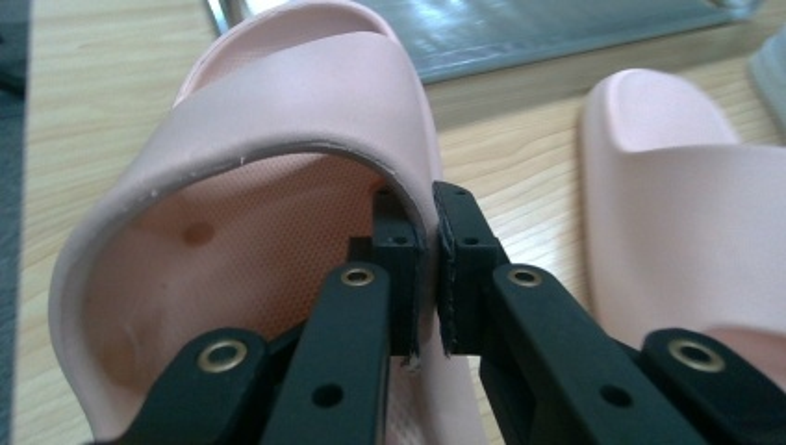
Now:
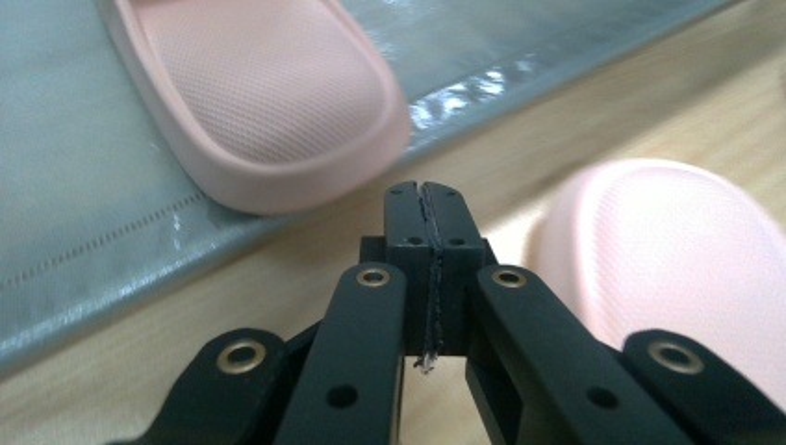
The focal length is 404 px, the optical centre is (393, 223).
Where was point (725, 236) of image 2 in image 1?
[686, 102]
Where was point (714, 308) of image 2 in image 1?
[675, 125]
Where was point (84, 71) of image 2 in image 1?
out of view
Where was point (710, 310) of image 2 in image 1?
[673, 125]
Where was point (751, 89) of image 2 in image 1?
[723, 70]
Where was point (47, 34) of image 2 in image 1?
out of view
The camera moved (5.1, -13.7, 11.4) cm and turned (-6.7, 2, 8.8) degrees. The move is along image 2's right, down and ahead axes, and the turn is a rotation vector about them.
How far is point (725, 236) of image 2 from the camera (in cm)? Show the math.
Match in image 1: (686, 102)
Lens distortion: small
Without the rotation = (686, 102) rotated by (6.7, -2, -8.8) degrees = (653, 8)
Shift in y = 8 − 236 = -228 px
Pixels from centre = 8 − 223 = -215 px
Depth = (focal length × move down − pixels from centre × move ahead) ÷ shift = (404 × (-13.7) − (-215) × 11.4) ÷ (-228) = (-5534.8 − (-2451)) ÷ (-228) = -3083.8 ÷ (-228) = 13.5 cm
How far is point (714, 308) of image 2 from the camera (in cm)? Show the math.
Match in image 1: (675, 125)
Lens distortion: small
Without the rotation = (675, 125) rotated by (6.7, -2, -8.8) degrees = (644, 34)
Shift in y = 34 − 308 = -274 px
Pixels from centre = 34 − 223 = -189 px
Depth = (focal length × move down − pixels from centre × move ahead) ÷ shift = (404 × (-13.7) − (-189) × 11.4) ÷ (-274) = (-5534.8 − (-2154.6)) ÷ (-274) = -3380.2 ÷ (-274) = 12.3 cm
